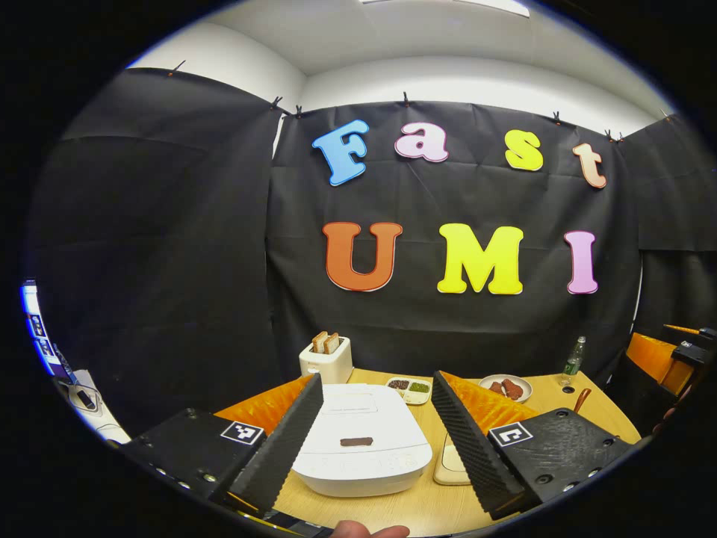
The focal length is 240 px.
Let me know the depth of the point at column 423, row 344. Measure in inches. Answer in a sentence. -> Judging by eye, the point at column 423, row 344 is 33.5 inches from the camera.
Let me know the depth of the point at column 272, row 369. Measure in inches. Answer in a sentence. -> Judging by eye, the point at column 272, row 369 is 36.5 inches from the camera.
Let me know the depth of the point at column 509, row 347. Measure in inches. Answer in a sentence. -> Judging by eye, the point at column 509, row 347 is 30.1 inches from the camera.
Let me know the depth of the point at column 550, row 396. Measure in inches. Answer in a sentence. -> Judging by eye, the point at column 550, row 396 is 18.6 inches from the camera.
Let me know the depth of the point at column 278, row 416. Measure in inches. Answer in a sentence. -> Judging by eye, the point at column 278, row 416 is 3.5 inches from the camera.
Let me know the depth of the point at column 429, row 216. Measure in inches. Answer in a sentence. -> Judging by eye, the point at column 429, row 216 is 34.3 inches from the camera.
